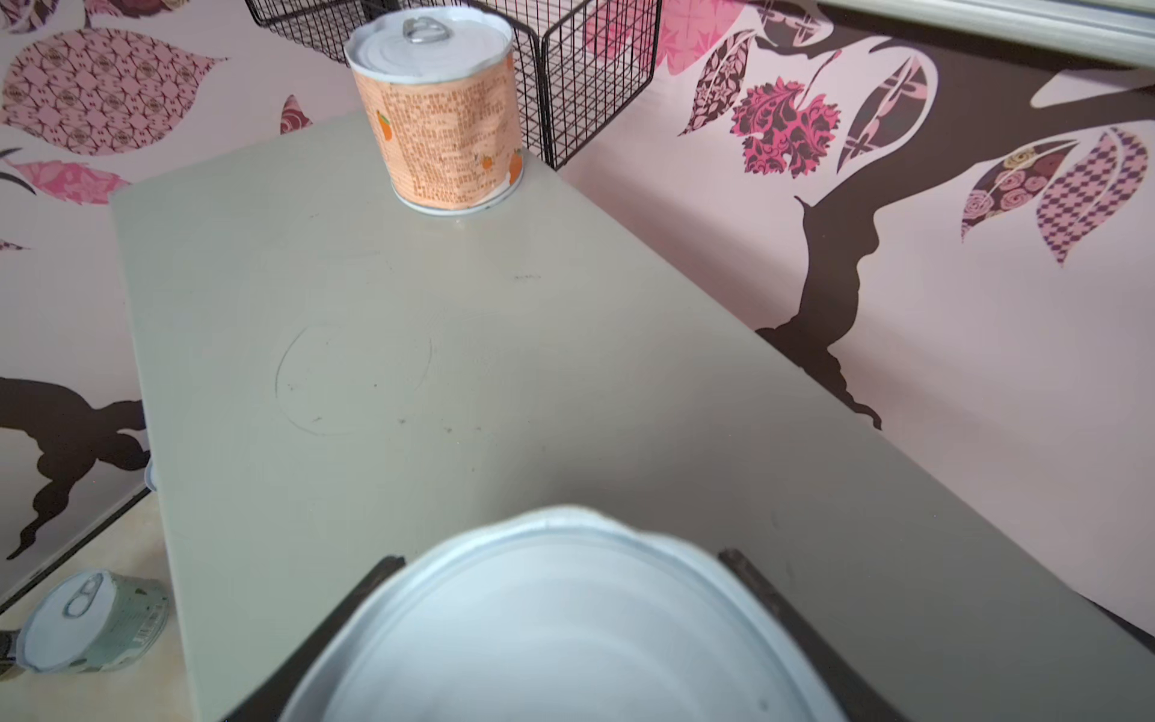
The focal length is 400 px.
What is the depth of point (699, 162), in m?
0.411
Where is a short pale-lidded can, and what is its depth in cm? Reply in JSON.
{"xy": [431, 58], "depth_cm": 17.6}
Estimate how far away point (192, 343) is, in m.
0.168
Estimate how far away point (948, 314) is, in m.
0.365
